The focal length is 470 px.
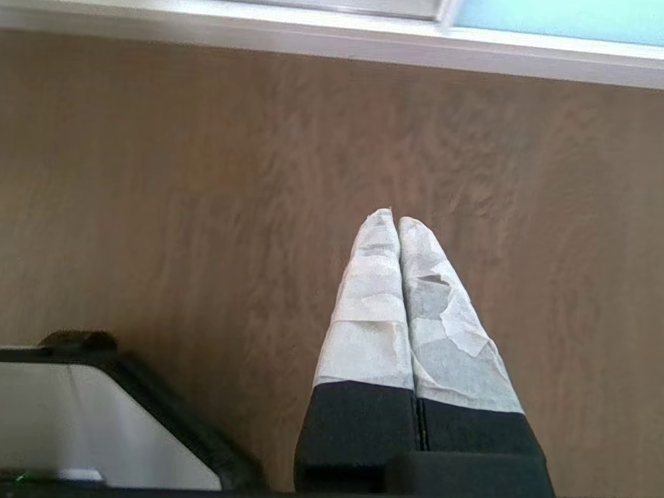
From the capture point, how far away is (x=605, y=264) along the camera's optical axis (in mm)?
686

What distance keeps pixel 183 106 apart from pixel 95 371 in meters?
0.43

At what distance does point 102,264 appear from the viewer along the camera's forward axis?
68.7 centimetres

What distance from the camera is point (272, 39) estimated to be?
678 mm

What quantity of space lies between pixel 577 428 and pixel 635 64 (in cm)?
54.1

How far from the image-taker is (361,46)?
676 millimetres

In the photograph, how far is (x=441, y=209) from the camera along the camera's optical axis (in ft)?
2.26

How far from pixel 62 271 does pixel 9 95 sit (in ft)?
0.90

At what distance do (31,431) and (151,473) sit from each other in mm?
112

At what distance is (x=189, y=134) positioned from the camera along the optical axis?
2.294ft

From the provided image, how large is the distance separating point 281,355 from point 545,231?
1.420ft

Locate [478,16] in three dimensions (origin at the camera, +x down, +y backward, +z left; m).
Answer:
(-0.297, -0.588, -0.188)

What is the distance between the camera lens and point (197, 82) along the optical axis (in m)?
0.70

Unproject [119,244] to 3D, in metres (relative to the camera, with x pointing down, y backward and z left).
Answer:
(-0.006, -0.689, 0.306)

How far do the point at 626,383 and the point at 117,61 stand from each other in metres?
0.90

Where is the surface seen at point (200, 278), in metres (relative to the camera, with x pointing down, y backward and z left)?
(0.043, -0.685, 0.189)

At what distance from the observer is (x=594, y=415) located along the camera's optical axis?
0.68m

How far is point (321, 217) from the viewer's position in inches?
27.14
